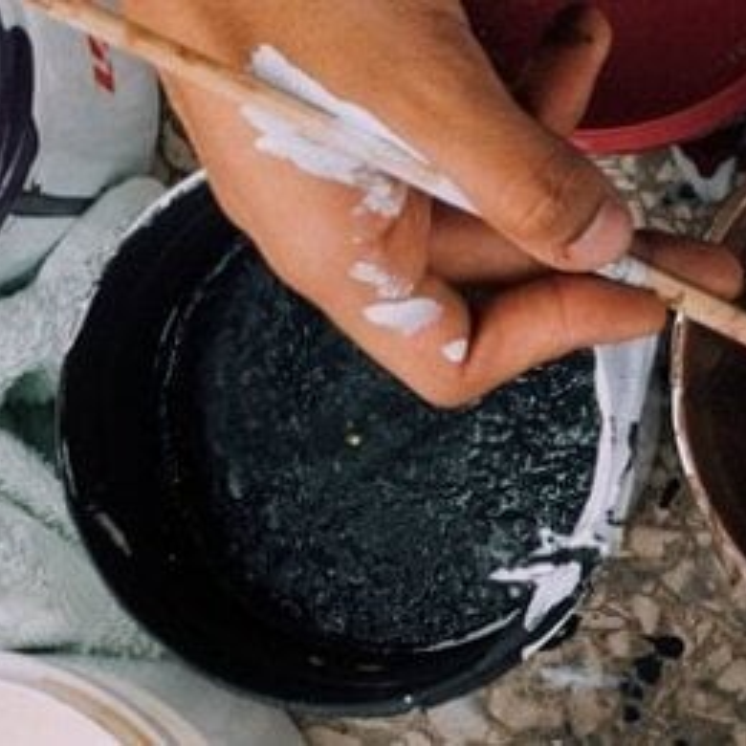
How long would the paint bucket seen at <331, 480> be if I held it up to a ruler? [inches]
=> 6.7 in end to end.
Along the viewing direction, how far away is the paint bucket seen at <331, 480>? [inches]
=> About 29.7 in.
